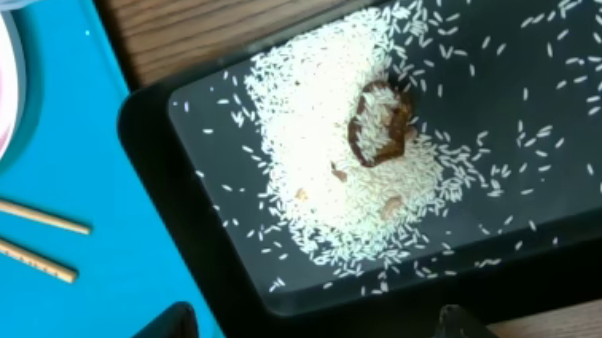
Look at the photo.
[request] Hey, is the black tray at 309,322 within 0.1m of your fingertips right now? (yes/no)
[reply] No.
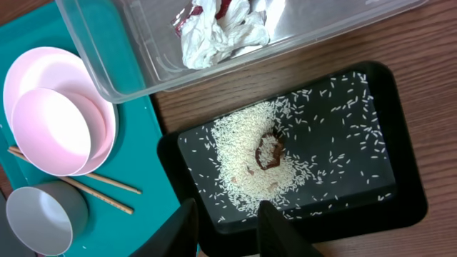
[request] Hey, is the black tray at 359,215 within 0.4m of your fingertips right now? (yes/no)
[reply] Yes.
